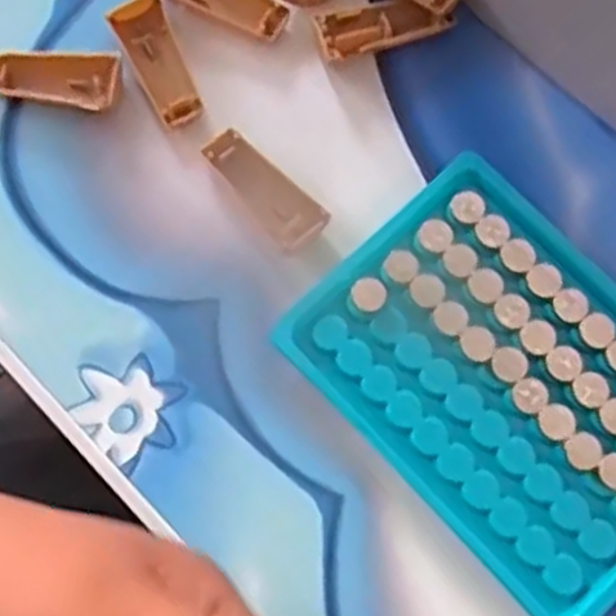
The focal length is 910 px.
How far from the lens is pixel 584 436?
29.4 centimetres

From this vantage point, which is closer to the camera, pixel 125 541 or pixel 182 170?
pixel 125 541

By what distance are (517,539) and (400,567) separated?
0.038 metres

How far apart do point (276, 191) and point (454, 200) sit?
0.061 meters

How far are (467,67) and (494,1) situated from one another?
0.081 ft

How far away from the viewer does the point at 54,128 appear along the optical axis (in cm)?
33.1

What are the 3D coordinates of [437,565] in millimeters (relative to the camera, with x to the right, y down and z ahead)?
(42, 83, 301)

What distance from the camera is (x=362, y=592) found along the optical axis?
299 millimetres

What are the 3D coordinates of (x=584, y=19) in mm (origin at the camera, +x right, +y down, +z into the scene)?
(96, -101, 320)

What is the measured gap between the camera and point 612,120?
0.333m

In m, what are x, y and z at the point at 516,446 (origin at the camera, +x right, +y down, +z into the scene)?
(0.067, 0.044, 0.299)

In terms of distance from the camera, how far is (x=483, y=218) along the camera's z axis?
0.307 metres

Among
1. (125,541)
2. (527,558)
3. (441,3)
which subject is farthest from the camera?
(441,3)

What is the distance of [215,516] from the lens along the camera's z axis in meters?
0.303

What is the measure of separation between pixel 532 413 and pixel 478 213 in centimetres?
6.8

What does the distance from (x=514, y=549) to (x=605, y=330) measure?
75mm

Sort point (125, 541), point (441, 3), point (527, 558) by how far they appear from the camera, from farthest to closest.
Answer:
point (441, 3), point (527, 558), point (125, 541)

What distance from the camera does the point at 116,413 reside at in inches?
12.16

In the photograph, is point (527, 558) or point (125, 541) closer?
point (125, 541)

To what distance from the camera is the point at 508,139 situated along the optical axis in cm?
32.8

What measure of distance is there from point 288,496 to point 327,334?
55mm

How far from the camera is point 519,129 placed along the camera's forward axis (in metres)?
0.329

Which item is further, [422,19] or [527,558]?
[422,19]
